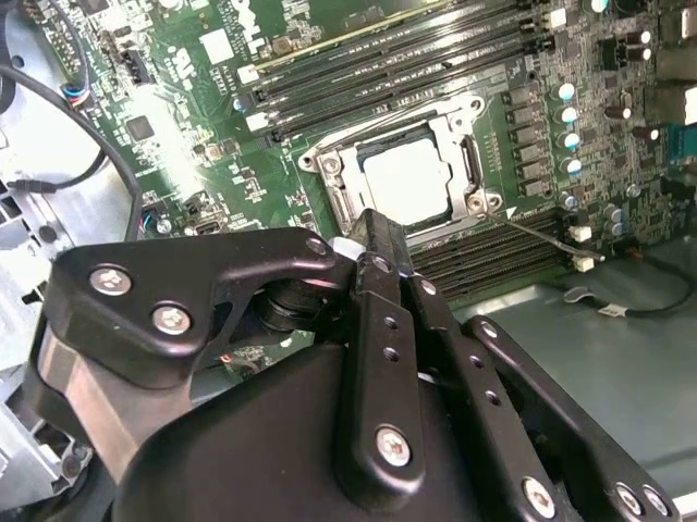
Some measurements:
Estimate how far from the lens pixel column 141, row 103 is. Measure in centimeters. 21.6 centimeters
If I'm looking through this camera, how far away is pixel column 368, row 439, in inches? 2.5 inches
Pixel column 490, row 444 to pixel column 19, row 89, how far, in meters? 0.272 meters
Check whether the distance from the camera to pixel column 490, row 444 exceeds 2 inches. Yes
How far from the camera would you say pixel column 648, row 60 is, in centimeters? 22.5 centimeters
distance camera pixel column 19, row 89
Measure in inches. 8.7 inches
